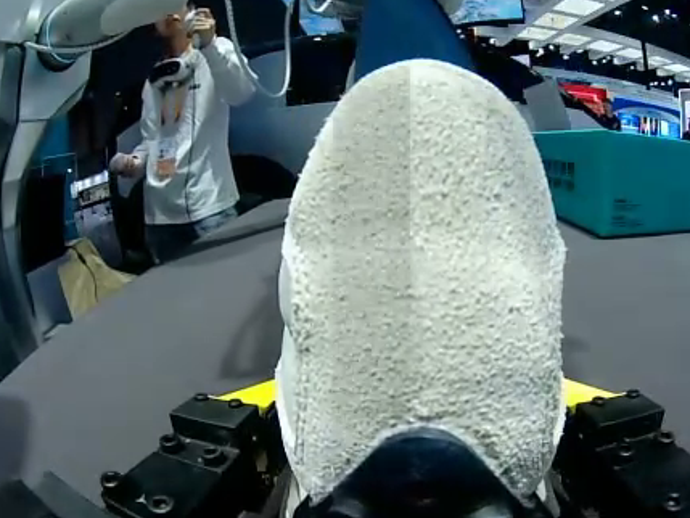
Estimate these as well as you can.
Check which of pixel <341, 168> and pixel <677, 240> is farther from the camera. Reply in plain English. Between pixel <341, 168> and pixel <677, 240>, the greater distance from the camera belongs to pixel <677, 240>.
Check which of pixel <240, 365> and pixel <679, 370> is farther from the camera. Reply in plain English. Between pixel <240, 365> and pixel <679, 370>, the greater distance from the camera belongs to pixel <240, 365>.
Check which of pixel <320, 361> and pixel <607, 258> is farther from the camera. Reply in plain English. Between pixel <320, 361> and pixel <607, 258>, the greater distance from the camera belongs to pixel <607, 258>.
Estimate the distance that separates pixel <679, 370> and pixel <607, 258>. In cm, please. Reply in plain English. A straight line from pixel <679, 370> to pixel <607, 258> would be 20.3 centimeters long.
